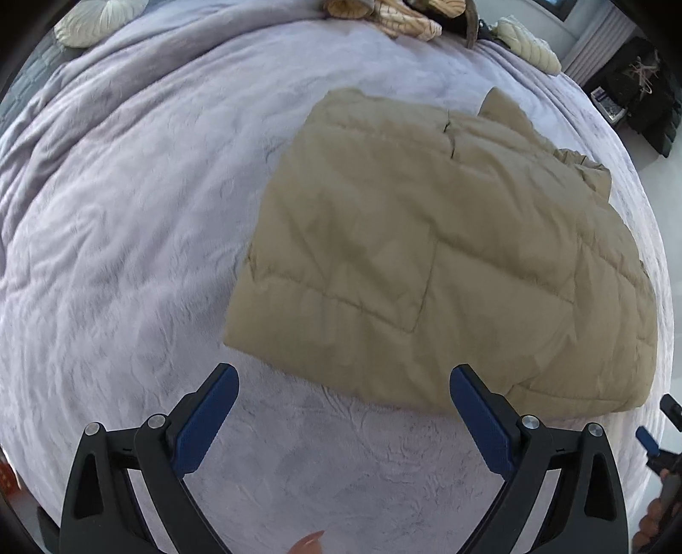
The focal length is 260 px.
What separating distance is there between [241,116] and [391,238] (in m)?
0.236

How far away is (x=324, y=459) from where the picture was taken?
14.5cm

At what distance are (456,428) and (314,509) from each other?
11.7cm

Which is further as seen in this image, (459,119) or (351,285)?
(459,119)

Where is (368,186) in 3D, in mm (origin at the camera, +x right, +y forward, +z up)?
(16, 168, 70)

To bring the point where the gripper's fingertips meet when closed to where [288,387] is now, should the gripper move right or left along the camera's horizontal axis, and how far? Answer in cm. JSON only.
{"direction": "left", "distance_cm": 3.5}

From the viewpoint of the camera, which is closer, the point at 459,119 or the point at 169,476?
the point at 169,476

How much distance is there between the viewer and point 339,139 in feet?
0.579

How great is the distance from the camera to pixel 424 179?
6.64 inches

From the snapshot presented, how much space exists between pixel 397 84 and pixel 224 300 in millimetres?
349

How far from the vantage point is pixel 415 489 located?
0.131 metres

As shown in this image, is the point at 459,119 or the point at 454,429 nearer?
the point at 454,429

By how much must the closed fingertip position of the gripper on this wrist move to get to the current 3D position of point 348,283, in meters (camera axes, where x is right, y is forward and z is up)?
(0.003, 0.029, 0.039)

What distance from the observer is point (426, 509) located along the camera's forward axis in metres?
0.126

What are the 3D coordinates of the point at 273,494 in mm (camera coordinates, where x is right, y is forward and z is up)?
(-50, 141, -146)

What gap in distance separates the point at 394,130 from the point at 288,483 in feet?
0.896

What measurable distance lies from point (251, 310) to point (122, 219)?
0.633ft

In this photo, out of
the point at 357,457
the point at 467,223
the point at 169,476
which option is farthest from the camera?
the point at 467,223

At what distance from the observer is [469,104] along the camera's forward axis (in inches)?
11.21

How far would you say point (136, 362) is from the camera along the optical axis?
6.09 inches

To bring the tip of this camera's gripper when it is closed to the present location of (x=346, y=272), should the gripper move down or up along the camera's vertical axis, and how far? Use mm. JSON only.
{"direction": "up", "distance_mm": 46}

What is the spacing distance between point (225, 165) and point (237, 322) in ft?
0.531

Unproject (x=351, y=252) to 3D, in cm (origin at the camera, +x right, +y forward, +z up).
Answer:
(0.5, 16.1, 2.3)

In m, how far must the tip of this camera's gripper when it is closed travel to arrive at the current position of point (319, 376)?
0.033

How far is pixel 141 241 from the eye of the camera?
0.188m

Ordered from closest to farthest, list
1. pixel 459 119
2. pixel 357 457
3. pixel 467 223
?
pixel 357 457 < pixel 467 223 < pixel 459 119

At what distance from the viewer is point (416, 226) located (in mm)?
166
